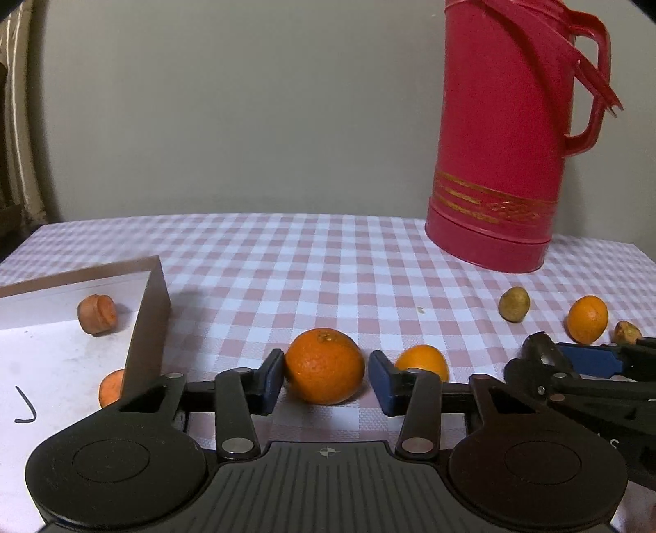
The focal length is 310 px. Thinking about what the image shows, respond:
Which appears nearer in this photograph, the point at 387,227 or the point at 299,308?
the point at 299,308

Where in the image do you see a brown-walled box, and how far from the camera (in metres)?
(152,312), 0.168 metres

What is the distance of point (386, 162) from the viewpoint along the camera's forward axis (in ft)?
1.240

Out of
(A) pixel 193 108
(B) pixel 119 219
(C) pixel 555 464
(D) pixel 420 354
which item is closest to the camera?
(C) pixel 555 464

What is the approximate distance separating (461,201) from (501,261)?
2.83 inches

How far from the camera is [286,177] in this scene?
39.9 centimetres

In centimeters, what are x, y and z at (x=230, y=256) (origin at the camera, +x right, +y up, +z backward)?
(-9.6, 2.6, -29.0)

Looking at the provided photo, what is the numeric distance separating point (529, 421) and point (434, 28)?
1.378ft

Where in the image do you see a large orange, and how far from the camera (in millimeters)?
[324, 365], 143 millimeters

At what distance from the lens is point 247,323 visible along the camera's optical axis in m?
0.210

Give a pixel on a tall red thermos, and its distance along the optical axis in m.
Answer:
(504, 163), 0.228 m

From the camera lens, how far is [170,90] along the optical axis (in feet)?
1.086

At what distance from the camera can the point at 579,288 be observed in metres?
0.250

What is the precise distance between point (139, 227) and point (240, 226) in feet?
0.498

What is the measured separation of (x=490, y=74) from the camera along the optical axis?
0.635 ft

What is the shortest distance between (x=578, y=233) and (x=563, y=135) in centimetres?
29.0

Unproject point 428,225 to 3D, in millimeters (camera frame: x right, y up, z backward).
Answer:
(114, 66, -336)

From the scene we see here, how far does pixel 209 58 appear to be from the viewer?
0.307 metres

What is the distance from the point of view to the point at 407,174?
38.4 centimetres

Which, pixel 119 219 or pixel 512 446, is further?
pixel 119 219
